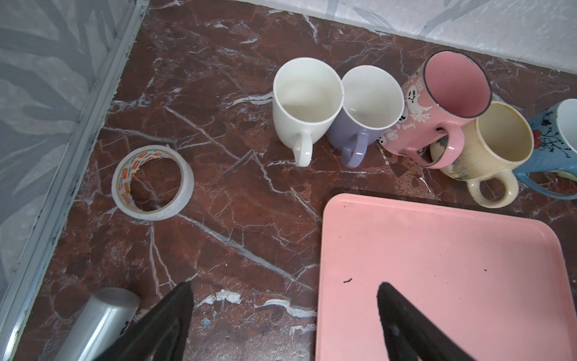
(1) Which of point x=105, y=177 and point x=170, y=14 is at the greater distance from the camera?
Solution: point x=170, y=14
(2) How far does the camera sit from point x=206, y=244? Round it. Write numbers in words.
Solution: twenty-seven centimetres
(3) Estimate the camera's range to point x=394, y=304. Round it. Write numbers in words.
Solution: eight centimetres
